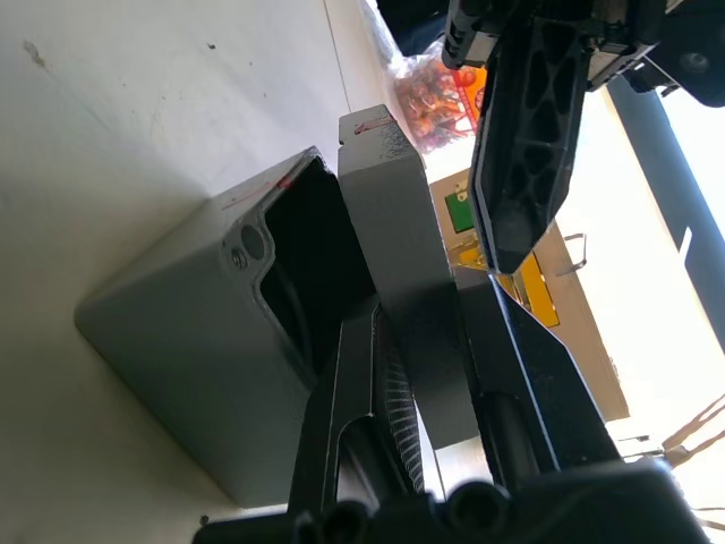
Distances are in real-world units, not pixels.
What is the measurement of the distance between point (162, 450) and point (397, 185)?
83 millimetres

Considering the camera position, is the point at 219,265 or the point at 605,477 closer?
the point at 605,477

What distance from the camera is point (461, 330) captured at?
0.230ft

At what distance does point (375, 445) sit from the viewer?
6.4 centimetres

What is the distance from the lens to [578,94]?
0.393ft

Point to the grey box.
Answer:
(181, 339)

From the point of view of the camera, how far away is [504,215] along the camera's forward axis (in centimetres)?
12.1

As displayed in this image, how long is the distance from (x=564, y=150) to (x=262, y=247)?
83 millimetres

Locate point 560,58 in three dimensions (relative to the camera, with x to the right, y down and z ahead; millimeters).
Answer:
(54, -58, 120)

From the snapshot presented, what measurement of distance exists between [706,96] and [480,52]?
0.075 m

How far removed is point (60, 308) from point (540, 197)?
120mm

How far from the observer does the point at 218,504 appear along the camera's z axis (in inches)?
4.50

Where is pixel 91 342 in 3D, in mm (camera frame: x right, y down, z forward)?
(-60, 16, 96)

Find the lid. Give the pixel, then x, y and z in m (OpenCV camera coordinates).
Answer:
[395,227], at (0.006, -0.008, 0.082)

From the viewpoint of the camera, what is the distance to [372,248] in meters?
0.083

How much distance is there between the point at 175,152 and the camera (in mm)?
145

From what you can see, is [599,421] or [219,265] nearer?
[599,421]

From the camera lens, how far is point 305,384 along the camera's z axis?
9.9cm
